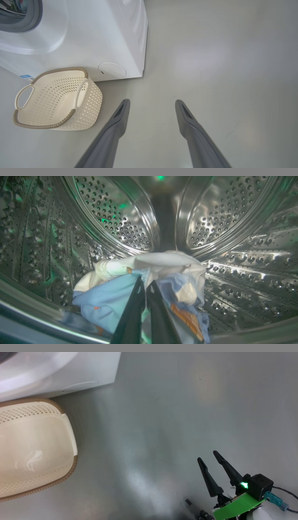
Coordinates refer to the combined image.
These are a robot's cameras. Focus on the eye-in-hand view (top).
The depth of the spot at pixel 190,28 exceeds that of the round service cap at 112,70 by 142 millimetres.
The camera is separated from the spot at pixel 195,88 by 398 millimetres.
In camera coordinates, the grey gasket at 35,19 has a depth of 276 millimetres.
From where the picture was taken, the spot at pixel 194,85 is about 404 millimetres away.
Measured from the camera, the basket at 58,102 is 497 millimetres away.
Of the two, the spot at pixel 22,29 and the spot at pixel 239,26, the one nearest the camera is the spot at pixel 22,29.
